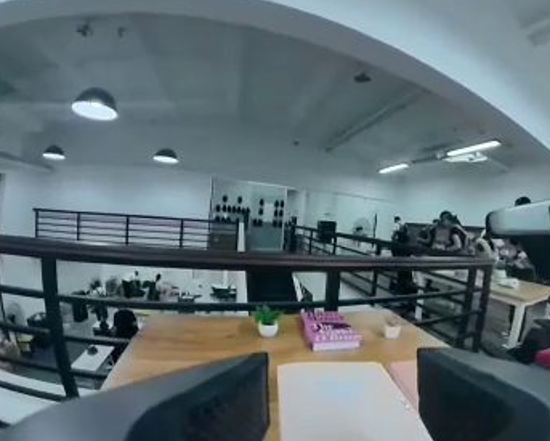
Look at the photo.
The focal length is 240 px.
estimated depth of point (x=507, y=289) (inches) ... 50.1
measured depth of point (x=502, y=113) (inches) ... 47.4
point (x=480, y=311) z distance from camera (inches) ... 49.4
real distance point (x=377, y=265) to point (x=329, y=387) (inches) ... 32.1
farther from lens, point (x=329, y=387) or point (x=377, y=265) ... point (x=377, y=265)
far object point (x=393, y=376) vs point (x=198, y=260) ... point (x=198, y=260)
